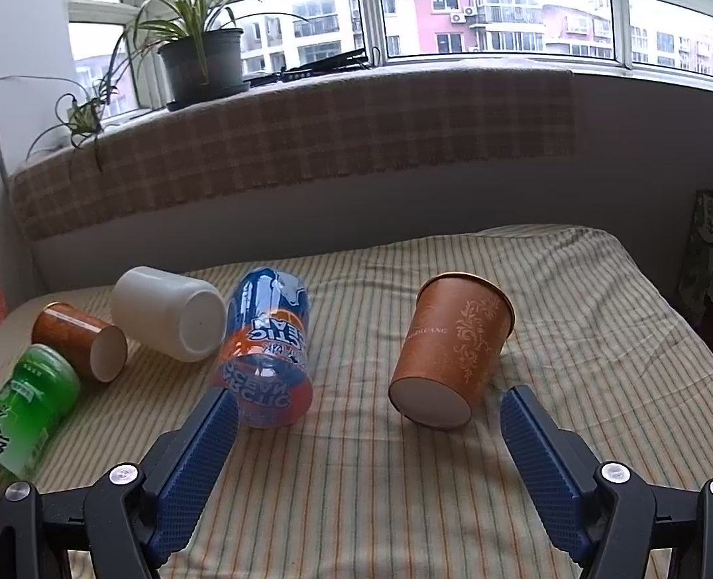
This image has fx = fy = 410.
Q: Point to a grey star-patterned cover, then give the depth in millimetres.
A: No grey star-patterned cover in view, so I can't say.
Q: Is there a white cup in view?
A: yep
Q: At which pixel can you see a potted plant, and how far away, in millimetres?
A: x=199, y=60, 523 millimeters
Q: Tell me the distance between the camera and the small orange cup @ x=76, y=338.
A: ~287 millimeters
